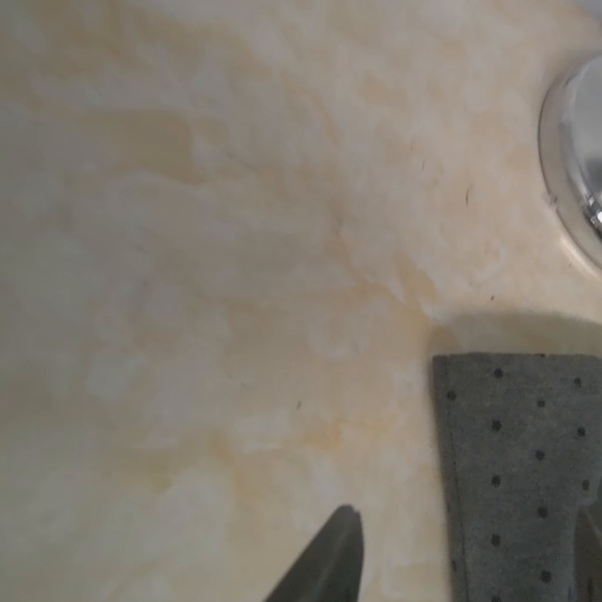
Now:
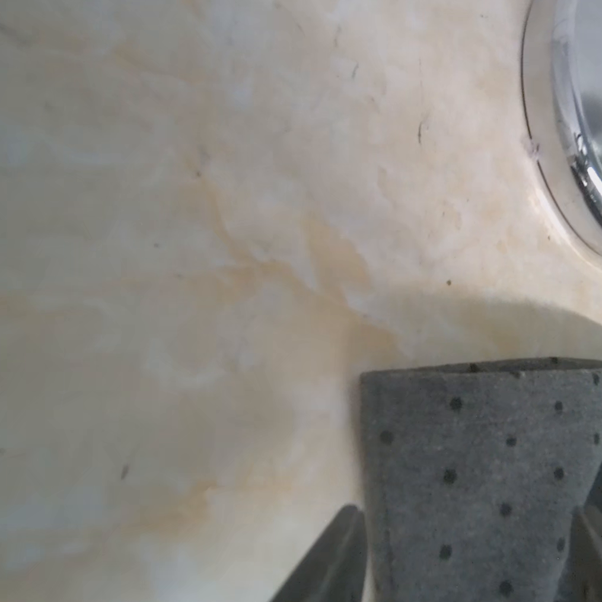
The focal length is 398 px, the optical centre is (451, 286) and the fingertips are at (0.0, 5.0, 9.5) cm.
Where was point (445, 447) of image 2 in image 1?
[492, 403]
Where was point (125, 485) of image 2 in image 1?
[299, 413]
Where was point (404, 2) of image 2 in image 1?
[453, 116]
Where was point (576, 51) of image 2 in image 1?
[577, 128]
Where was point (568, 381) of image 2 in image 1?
[585, 363]
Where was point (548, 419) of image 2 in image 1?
[569, 389]
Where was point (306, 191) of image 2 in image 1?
[396, 239]
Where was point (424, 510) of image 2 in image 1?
[479, 448]
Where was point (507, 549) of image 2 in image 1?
[542, 484]
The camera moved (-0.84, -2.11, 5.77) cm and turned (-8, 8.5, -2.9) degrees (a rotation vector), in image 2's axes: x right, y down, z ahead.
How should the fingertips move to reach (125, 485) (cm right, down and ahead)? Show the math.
Same point in image 1: (299, 413)
Lens distortion: small
Corrected for the turn = (299, 413) rotated by (8, -8.5, 2.9) degrees = (228, 351)
Disparity in y = 351 - 485 = -134 px
Pixels from centre = 351 - 286 = 65 px
Depth = (focal length · move down - pixels from centre · move ahead) / disparity = (398 · (-2.11) - 65 · 5.77) / (-134) = (-839.78 - 375.05) / (-134) = -1214.83 / (-134) = 9.1 cm
Right of the camera ≈ -7.5 cm
Down from the camera ≈ 4.3 cm
From the fingertips = (right, down, depth) - fingertips = (-7.5, 4.3, 9.1) - (0.0, 5.0, 9.5) = (-7.5, -0.7, -0.4) cm
Between the fingers? no
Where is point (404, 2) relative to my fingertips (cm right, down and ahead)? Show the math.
Same point in image 1: (453, 116)
Lens distortion: small
Corrected for the turn = (453, 116) rotated by (8, -8.5, 2.9) degrees = (402, 42)
Disparity in y = 42 - 2 = 40 px
Pixels from centre = 42 - 286 = -244 px
Depth = (focal length · move down - pixels from centre · move ahead) / disparity = (398 · (-2.11) - (-244) · 5.77) / 40 = (-839.78 - (-1407.88)) / 40 = 568.1 / 40 = 14.2 cm
Right of the camera ≈ -1.7 cm
Down from the camera ≈ -9.5 cm
From the fingertips = (right, down, depth) - fingertips = (-1.7, -9.5, 14.2) - (0.0, 5.0, 9.5) = (-1.7, -14.5, 4.7) cm
Between the fingers? no
